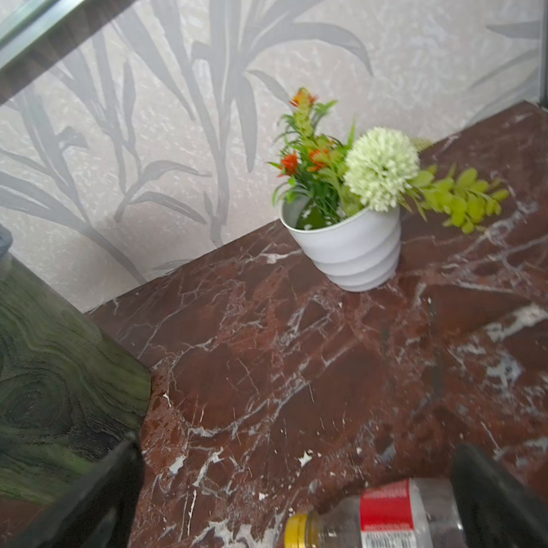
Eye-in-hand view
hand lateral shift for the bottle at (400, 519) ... 2.6 inches right
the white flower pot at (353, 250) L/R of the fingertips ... right
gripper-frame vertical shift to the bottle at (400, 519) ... 4.6 inches down
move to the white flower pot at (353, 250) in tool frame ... 2.6 inches right, then 1.5 inches down, then 9.4 inches forward
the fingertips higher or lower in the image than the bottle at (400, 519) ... higher
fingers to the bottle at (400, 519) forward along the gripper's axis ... 1.8 inches
